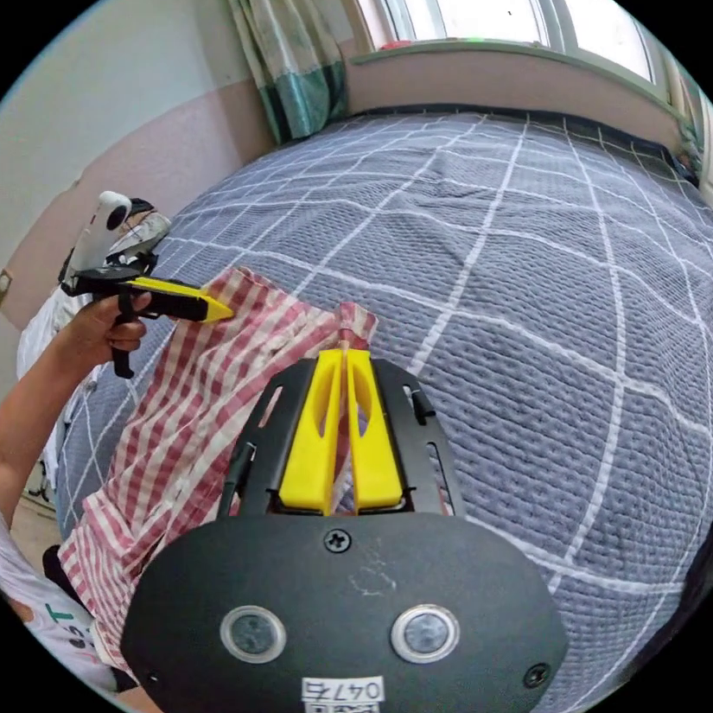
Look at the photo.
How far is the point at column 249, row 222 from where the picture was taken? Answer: 437 mm
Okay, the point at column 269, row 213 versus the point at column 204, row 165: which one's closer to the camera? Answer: the point at column 269, row 213
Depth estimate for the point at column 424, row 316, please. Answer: 213 mm
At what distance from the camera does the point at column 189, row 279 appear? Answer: 384 mm
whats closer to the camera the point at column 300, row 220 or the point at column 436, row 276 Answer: the point at column 436, row 276
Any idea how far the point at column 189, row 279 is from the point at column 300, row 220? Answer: 238 mm
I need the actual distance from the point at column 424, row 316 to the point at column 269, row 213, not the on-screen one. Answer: 415 mm
